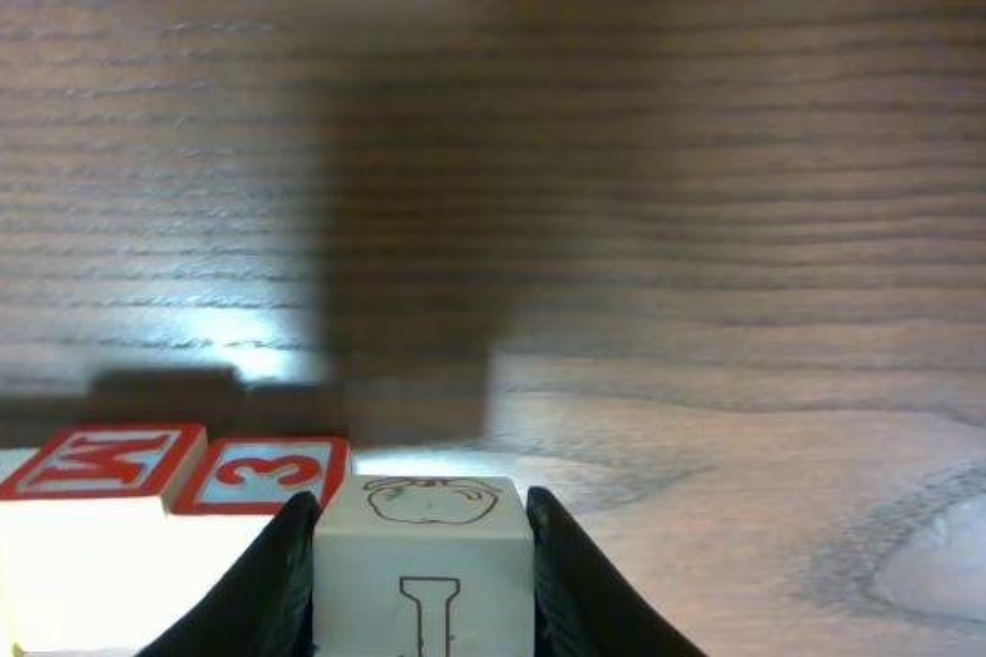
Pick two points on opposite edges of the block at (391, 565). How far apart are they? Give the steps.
Real size ~ 2.9 cm
Opposite edges: (314, 565), (532, 565)
Apparent size = 532 - 314 = 218 px
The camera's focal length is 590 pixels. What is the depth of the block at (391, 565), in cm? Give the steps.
Depth = focal length * real size / apparent size = 590 * 2.9 / 218 = 7.8 cm
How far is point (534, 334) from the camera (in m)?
0.124
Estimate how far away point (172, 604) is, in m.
0.104
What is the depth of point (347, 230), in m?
0.117
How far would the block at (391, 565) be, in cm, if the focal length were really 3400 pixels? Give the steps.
Depth = focal length * real size / apparent size = 3400 * 2.9 / 218 = 45.2 cm
